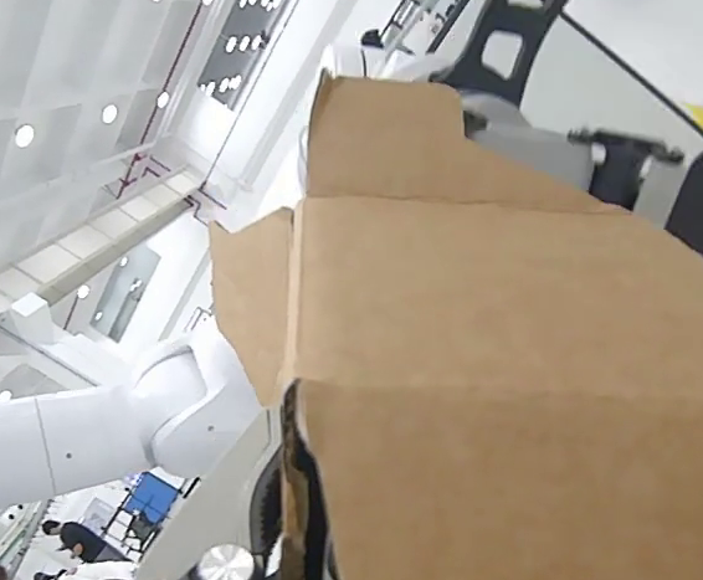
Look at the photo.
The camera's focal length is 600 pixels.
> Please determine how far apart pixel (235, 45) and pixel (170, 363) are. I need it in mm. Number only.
6854
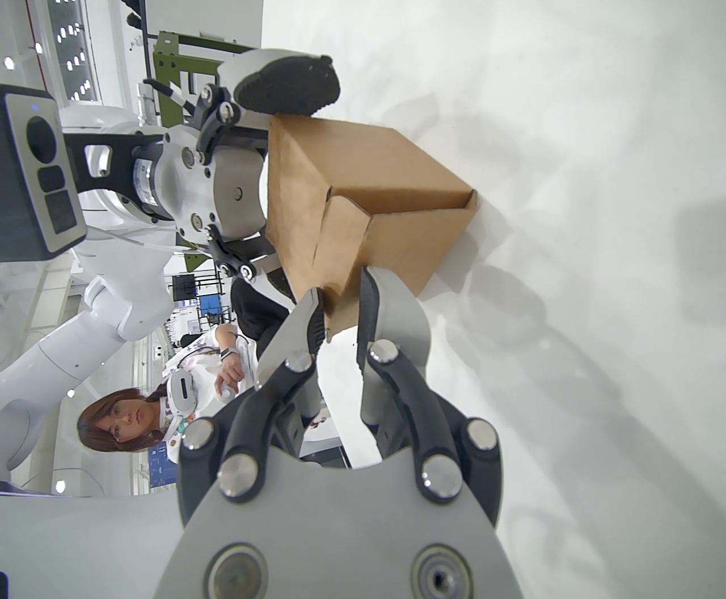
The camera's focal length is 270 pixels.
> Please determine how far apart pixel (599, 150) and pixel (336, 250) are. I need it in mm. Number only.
108
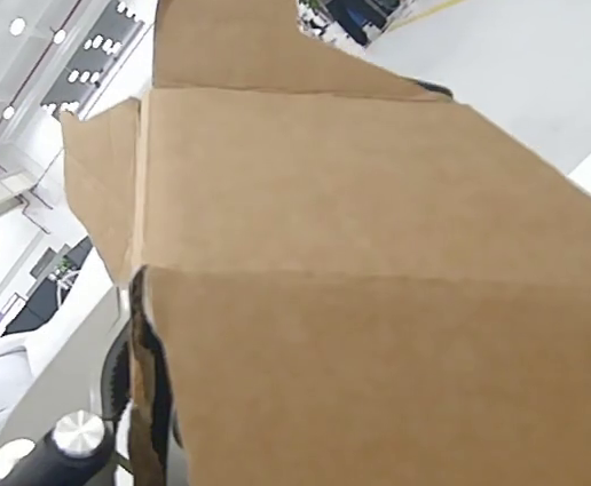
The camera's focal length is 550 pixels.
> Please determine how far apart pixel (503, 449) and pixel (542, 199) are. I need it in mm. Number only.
57
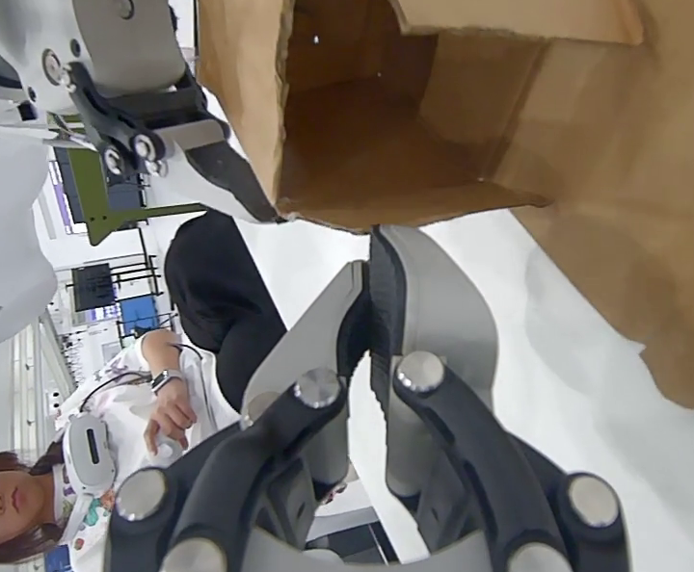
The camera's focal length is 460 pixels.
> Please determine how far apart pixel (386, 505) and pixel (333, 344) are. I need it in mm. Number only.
284
